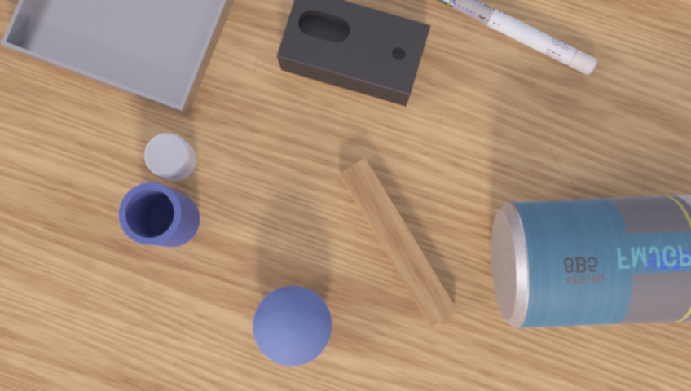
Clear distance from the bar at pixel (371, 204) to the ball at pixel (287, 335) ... 4.4cm
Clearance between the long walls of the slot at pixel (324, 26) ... 1.5cm
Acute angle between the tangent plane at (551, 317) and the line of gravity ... 35°
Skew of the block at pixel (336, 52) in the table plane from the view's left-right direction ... 17°
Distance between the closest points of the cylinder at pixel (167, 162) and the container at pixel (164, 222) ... 0.6cm
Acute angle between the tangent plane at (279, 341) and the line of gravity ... 67°
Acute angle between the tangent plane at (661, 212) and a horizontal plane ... 45°
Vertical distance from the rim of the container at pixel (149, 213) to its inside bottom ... 4.4cm
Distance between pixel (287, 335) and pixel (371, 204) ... 8.8cm
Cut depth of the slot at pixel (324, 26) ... 1.0cm
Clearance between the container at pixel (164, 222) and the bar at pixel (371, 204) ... 8.4cm
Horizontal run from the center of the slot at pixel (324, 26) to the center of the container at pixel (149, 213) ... 13.8cm
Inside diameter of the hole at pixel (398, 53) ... 0.7cm
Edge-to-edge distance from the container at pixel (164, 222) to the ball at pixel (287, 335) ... 5.5cm
